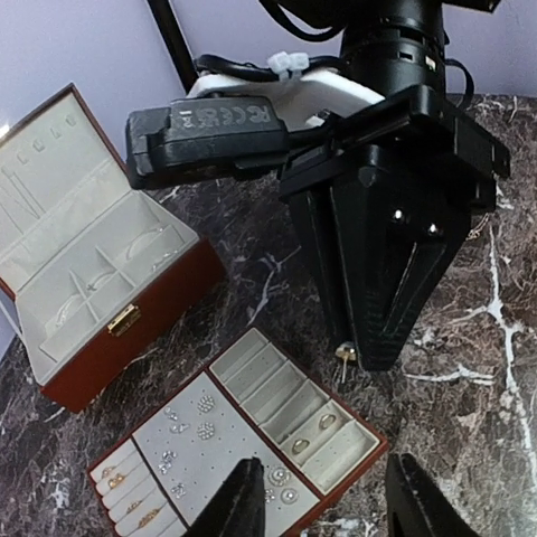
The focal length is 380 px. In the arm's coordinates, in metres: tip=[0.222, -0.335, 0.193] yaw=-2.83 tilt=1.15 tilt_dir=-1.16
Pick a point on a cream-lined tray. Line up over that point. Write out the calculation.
Cream-lined tray: pixel (253, 405)
Where the gripper would land: (383, 515)
Gap right in the picture ≈ -0.092 m
Gap up in the picture ≈ 0.086 m
Picture right, in the arm's axes = (cos(yaw), sin(yaw)) = (cos(-2.83), sin(-2.83)) = (-0.952, -0.307)
Picture up, in the arm's axes = (-sin(yaw), cos(yaw)) = (0.307, -0.952)
Move = gap right × picture right + gap up × picture up = -0.092 × (-0.952, -0.307) + 0.086 × (0.307, -0.952) = (0.114, -0.054) m
Target = tip + move = (0.222, -0.335) + (0.114, -0.054) = (0.336, -0.389) m
Distance to move = √(0.114² + (-0.054)²) = 0.126 m
Lined up already (within 0.02 m)? 0.126 ≥ 0.02, so no
